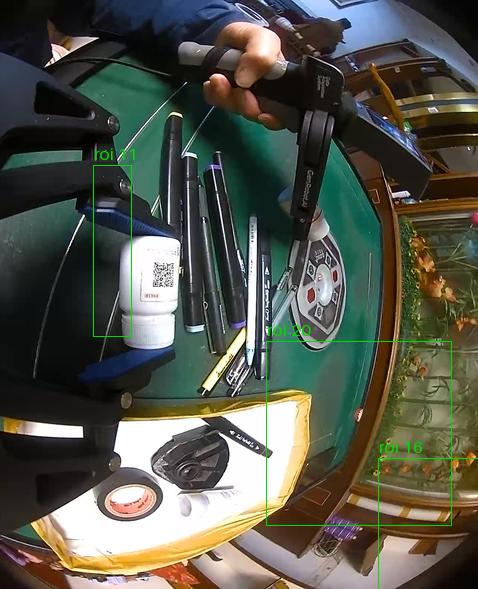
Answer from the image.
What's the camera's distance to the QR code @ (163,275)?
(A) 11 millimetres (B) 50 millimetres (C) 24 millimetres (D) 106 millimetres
D
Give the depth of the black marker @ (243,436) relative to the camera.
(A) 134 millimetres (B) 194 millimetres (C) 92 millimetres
B
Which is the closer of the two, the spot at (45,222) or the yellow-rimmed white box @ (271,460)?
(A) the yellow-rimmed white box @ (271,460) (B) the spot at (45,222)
B
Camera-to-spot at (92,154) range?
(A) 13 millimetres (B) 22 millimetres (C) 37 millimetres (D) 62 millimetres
D
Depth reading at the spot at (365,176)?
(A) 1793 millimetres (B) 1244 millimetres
B
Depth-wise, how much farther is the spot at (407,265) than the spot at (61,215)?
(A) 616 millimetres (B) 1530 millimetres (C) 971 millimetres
C
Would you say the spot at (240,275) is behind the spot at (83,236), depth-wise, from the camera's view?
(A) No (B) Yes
B
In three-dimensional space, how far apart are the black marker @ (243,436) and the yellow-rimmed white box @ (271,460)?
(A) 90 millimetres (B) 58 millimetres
A
